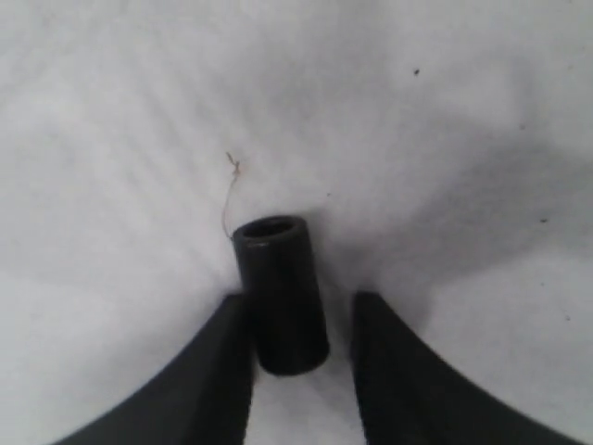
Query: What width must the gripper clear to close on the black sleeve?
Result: About 1.6 centimeters
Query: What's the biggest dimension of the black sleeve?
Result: About 3.7 centimeters
